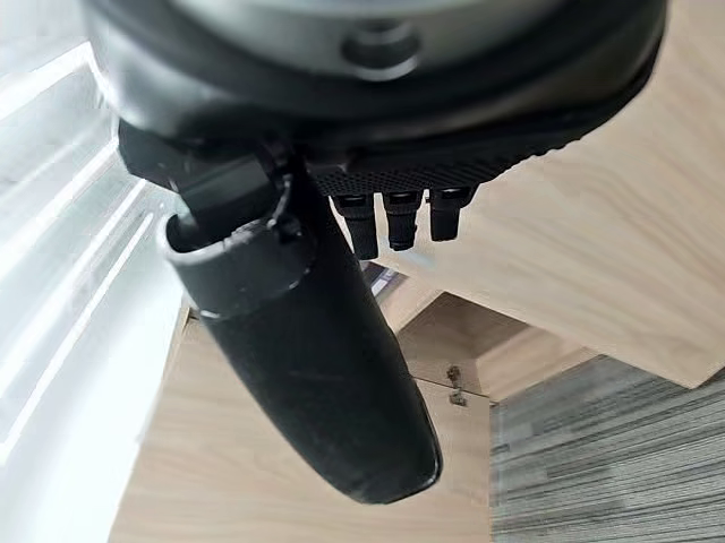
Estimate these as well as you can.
**Question:** What's the range from the camera to the spot at pixel (474, 49)?
**Answer:** Approximately 4.8 centimeters

**Question:** Can you tell if the spot at pixel (455, 23) is more than 7.2 centimeters away from the camera? Return a boolean.
**Answer:** False

**Question:** What's the depth of the spot at pixel (613, 463) in this frame?
**Answer:** Approximately 60.7 centimeters

**Question:** how far is the spot at pixel (474, 49) from the spot at pixel (381, 174) in real life
**Answer:** Approximately 2.5 centimeters

**Question:** depth from camera for the spot at pixel (374, 438)
**Answer:** Approximately 7.2 centimeters

